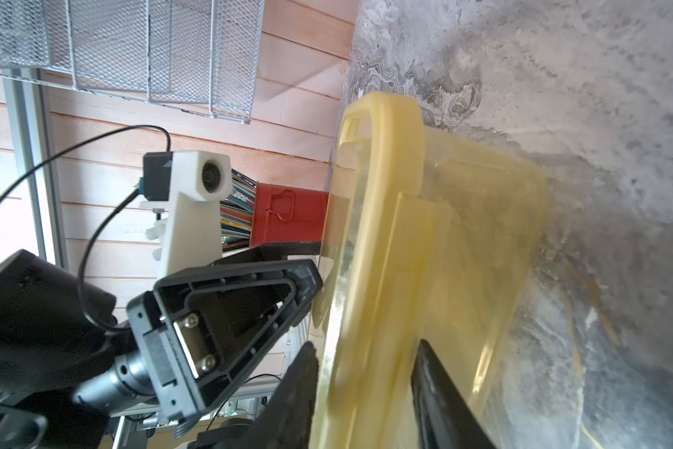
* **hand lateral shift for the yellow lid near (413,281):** right: 1.3 cm
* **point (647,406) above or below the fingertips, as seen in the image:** below
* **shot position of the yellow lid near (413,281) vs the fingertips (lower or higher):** higher
